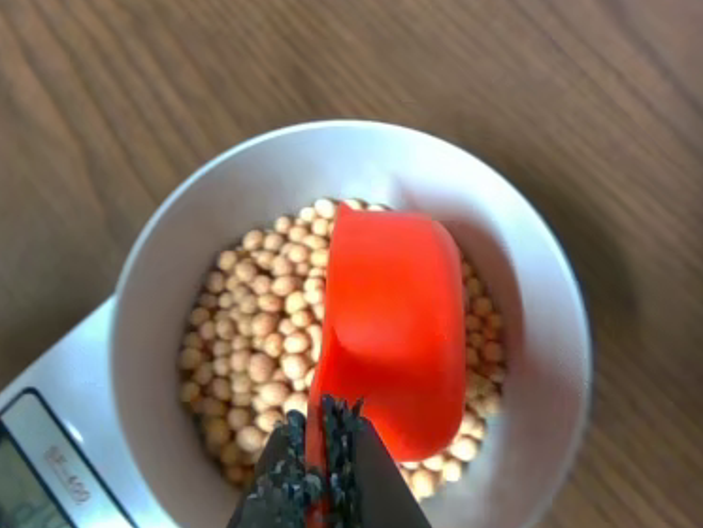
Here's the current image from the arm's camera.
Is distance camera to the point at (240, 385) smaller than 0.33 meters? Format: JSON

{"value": true}

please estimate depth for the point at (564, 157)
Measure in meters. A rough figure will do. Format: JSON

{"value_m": 0.25}

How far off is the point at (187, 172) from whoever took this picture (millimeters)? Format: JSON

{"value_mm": 252}

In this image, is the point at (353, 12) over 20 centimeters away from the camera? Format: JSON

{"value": true}

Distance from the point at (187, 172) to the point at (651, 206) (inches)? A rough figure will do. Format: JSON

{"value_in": 7}

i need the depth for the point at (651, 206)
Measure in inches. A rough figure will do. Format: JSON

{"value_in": 10}

